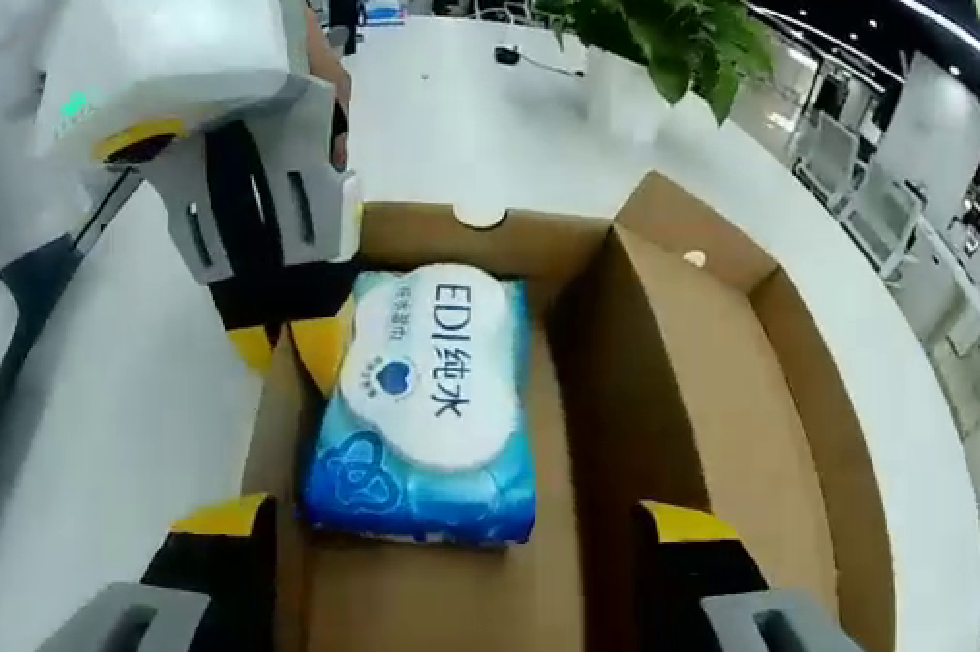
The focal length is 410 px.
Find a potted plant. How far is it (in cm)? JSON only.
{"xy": [663, 28], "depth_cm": 35.6}
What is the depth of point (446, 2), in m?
3.431
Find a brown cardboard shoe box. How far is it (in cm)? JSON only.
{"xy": [684, 384], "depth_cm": 14.2}
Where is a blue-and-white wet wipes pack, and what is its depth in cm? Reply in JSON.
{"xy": [421, 457], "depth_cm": 14.9}
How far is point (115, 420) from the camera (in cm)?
19.8
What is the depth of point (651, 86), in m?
0.443
